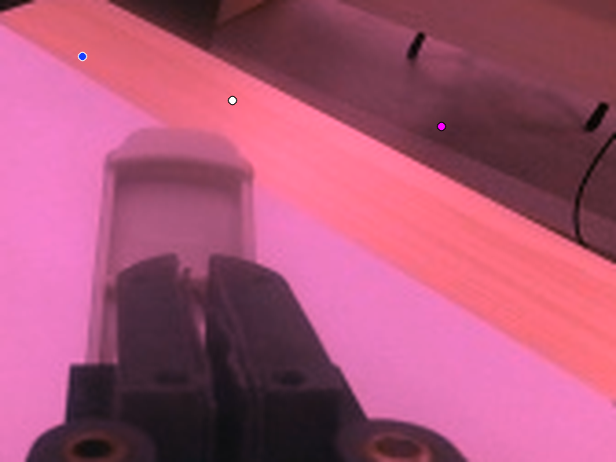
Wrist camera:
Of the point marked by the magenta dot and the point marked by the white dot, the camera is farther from the point marked by the magenta dot.
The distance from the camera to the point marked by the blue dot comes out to 44.6 cm.
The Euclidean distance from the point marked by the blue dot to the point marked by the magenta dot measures 136.4 cm.
